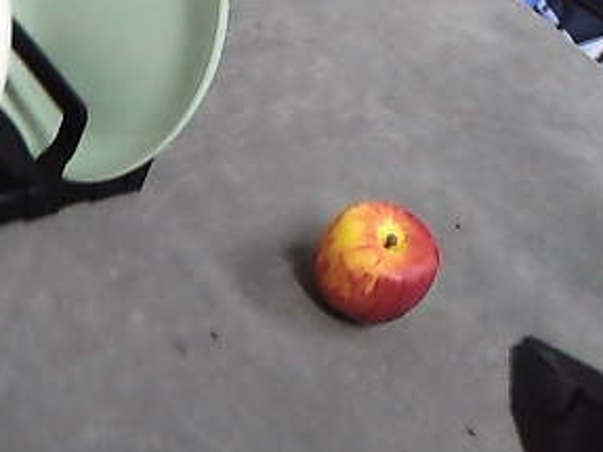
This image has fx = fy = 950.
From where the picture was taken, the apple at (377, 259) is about 0.566 meters away.
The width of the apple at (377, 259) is 0.072 meters.
